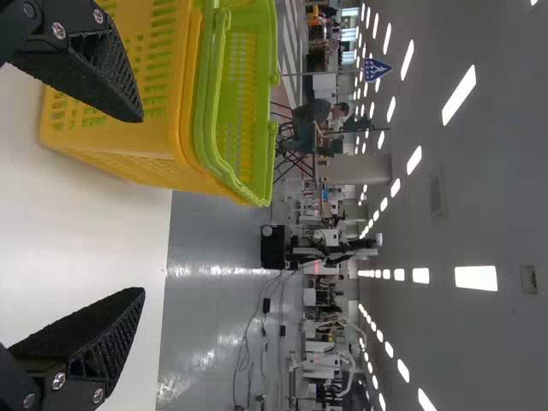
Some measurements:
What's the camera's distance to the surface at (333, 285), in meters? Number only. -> 8.17
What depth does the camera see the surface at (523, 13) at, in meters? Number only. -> 3.05
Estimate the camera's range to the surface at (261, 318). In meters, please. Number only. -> 4.50
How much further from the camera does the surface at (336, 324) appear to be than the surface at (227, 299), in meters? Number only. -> 4.95
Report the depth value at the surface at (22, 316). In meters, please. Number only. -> 0.34
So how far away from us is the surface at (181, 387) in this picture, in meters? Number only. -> 2.20
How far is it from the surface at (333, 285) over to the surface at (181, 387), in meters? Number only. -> 6.34
